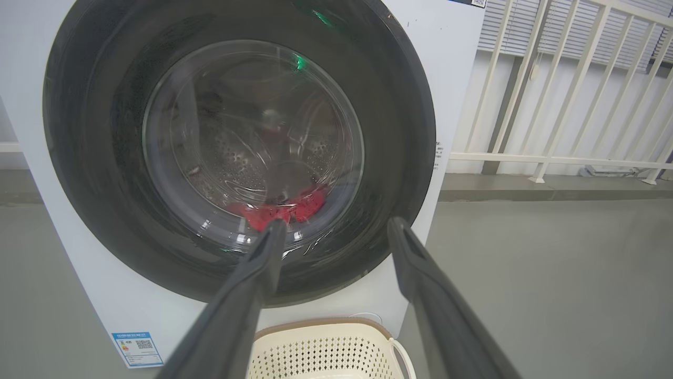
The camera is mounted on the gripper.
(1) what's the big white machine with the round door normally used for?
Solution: It's a washing machine, used for washing clothes.
(2) At what distance from the camera does the point at 413,137 appear?
Solution: 34.8 centimetres.
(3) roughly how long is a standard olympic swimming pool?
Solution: An Olympic pool is 50 metres long.
(4) nearer the camera? the point at 137,257 or the point at 385,17
Solution: The point at 385,17.
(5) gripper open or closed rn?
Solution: Open
(6) Between the point at 408,68 and the white railing at 569,103, which is nearer the lens?
Solution: The point at 408,68.
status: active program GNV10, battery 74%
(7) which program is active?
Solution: The active program is GNV10.
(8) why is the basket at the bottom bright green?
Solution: It isn't green, the basket is cream coloured.
